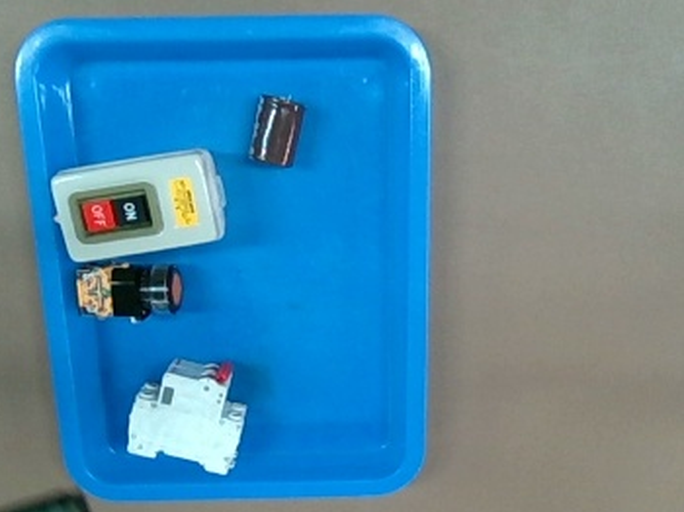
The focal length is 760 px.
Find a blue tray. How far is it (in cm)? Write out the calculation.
Location: (307, 296)
Edges: (221, 19), (230, 497)
Apparent span = sqrt((230 - 221)**2 + (497 - 19)**2) = 478 px
Real span ~ 33.0 cm
Depth = focal length * real span / apparent span = 760 * 33.0 / 478 = 52.5 cm
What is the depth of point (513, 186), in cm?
52.7
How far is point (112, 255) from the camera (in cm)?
48.5
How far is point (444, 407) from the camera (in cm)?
57.5
